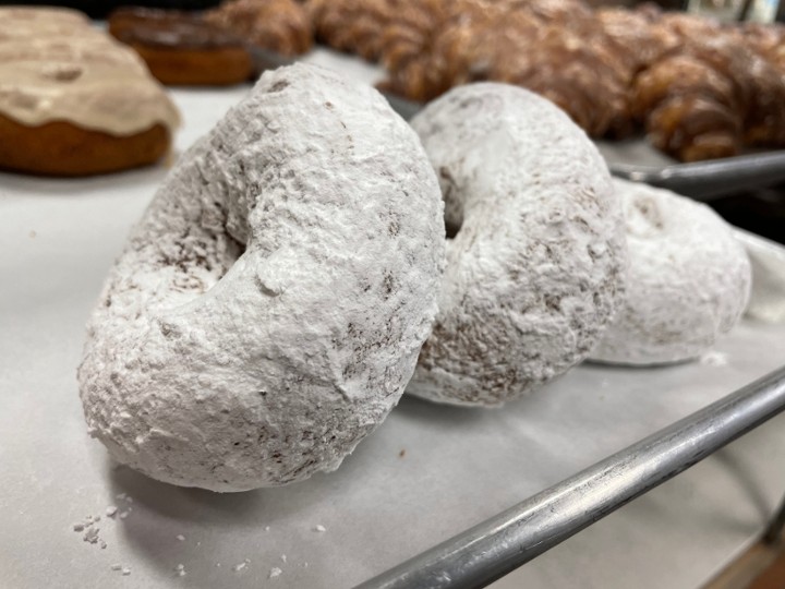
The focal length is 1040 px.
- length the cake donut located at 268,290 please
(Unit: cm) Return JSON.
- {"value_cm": 8.6}
